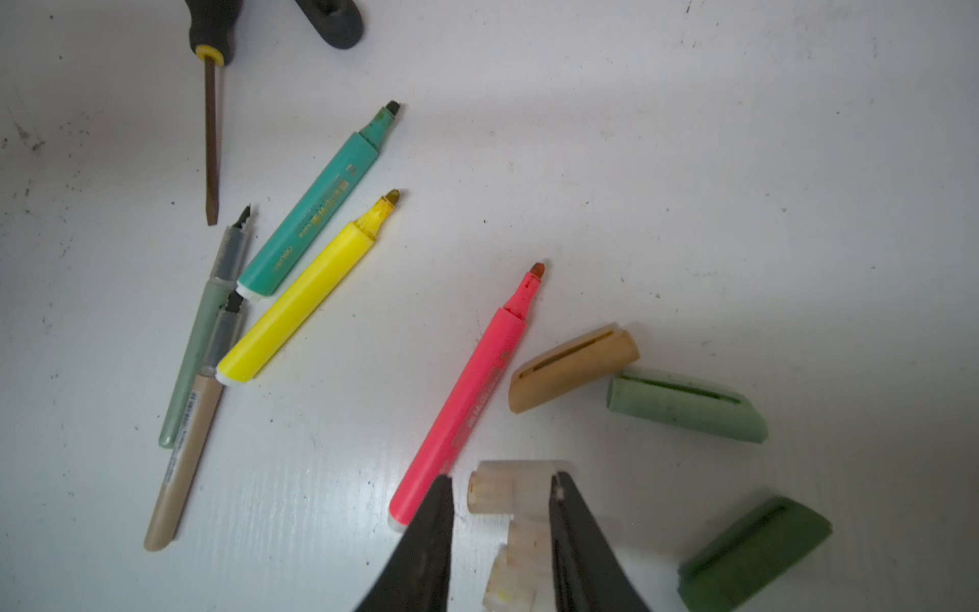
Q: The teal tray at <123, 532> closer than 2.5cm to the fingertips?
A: Not in view.
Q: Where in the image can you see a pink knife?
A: Pink knife not visible.
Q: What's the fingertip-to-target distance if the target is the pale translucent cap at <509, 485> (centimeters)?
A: 5.6
